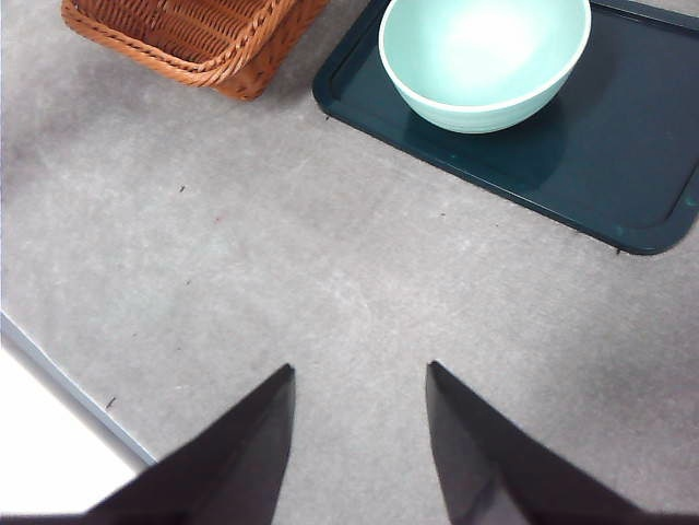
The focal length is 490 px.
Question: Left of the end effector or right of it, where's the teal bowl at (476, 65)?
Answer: Confirmed: right.

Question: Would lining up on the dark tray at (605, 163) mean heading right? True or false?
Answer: True

